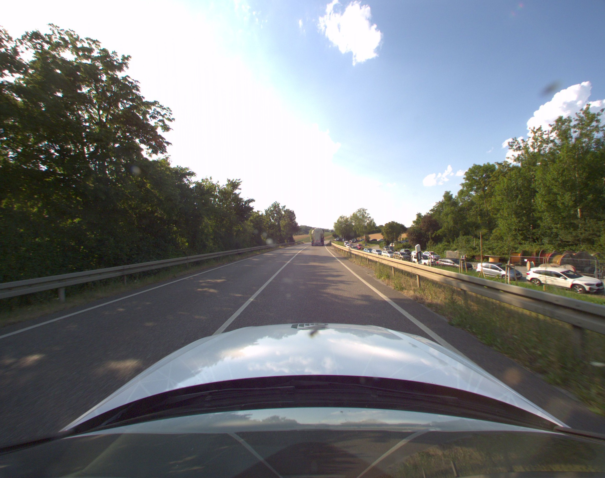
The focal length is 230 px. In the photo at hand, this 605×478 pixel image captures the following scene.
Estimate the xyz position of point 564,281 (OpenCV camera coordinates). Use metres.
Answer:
(21.29, 3.58, 18.68)

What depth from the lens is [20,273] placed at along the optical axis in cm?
733

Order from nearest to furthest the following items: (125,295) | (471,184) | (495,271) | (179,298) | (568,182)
(179,298)
(125,295)
(495,271)
(568,182)
(471,184)

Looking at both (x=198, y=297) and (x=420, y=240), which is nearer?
(x=198, y=297)

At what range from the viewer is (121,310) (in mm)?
5255

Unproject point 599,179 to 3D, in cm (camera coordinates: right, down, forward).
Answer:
(3736, -738, 2894)

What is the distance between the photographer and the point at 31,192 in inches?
302

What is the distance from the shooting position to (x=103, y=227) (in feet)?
32.6

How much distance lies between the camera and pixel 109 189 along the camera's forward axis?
9.13 m

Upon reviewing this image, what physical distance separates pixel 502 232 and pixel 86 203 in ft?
172

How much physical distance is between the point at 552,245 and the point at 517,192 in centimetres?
900

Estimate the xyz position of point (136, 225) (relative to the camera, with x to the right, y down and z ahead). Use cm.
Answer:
(-971, -68, 1293)

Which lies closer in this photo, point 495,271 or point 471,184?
point 495,271

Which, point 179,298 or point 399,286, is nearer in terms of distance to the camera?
point 179,298

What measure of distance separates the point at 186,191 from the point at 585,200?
4683cm

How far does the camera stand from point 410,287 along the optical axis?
6.97 metres

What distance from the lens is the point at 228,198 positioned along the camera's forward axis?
24.4 meters

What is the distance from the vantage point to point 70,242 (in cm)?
877

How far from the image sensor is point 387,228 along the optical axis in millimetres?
74742

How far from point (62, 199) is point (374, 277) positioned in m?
12.3

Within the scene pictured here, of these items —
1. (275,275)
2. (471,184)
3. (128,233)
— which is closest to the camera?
(275,275)

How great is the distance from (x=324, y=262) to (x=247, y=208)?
1290cm

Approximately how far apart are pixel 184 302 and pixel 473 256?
4547 centimetres
